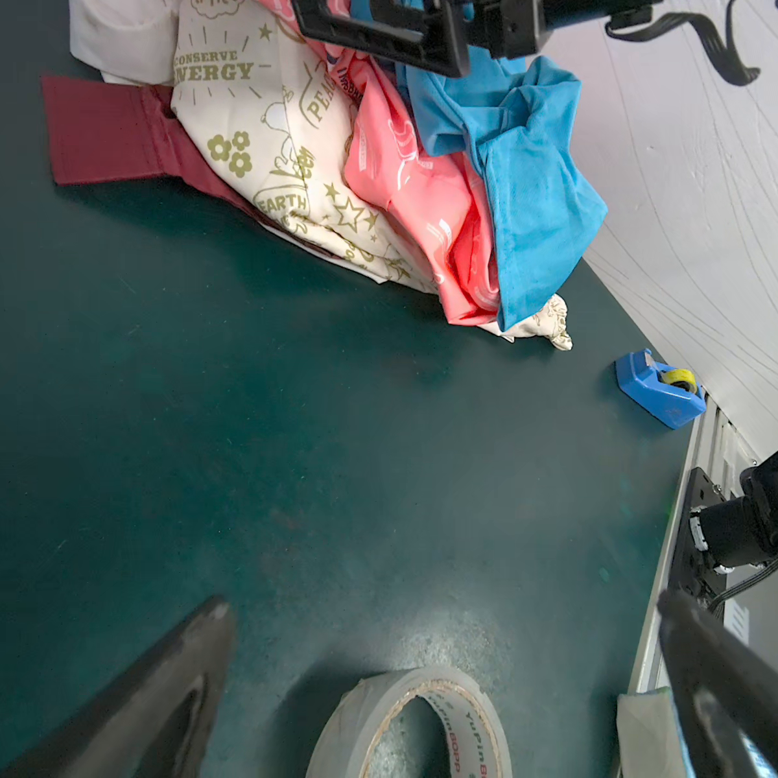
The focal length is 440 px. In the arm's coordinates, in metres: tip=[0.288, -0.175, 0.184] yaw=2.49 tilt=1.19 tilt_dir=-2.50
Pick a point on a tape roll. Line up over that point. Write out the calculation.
Tape roll: at (416, 720)
Spot straight below the gripper: (241, 687)
Gap right in the image ≈ 0.099 m
Gap up in the image ≈ -0.013 m
Image right, in the arm's axes = (cos(yaw), sin(yaw)) = (cos(2.49), sin(2.49)) = (-0.795, 0.606)
Image up, in the arm's axes = (-sin(yaw), cos(yaw)) = (-0.606, -0.795)
Move = gap right * image right + gap up * image up = 0.099 * (-0.795, 0.606) + (-0.013) * (-0.606, -0.795) = (-0.071, 0.070) m
New position = tip + move = (0.288, -0.175) + (-0.071, 0.070) = (0.217, -0.105) m
Length of the move = sqrt((-0.071)^2 + 0.070^2) = 0.100 m
Already lined up (within 0.02 m)? 0.100 >= 0.02, so no
